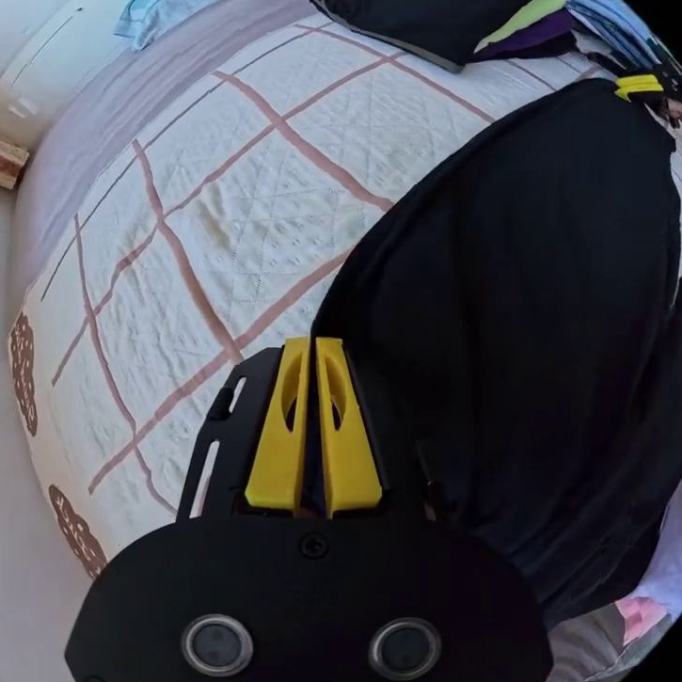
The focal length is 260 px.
At what distance from the camera does the spot at <107, 170> appear, in millimetres? 361
At what distance from the camera does the spot at <147, 217> appear, in millimetres? 317
At what distance from the camera does the spot at <87, 339> appear, in millimetres? 320
At what distance from the camera does the spot at <124, 382> appear, in millimetres? 298
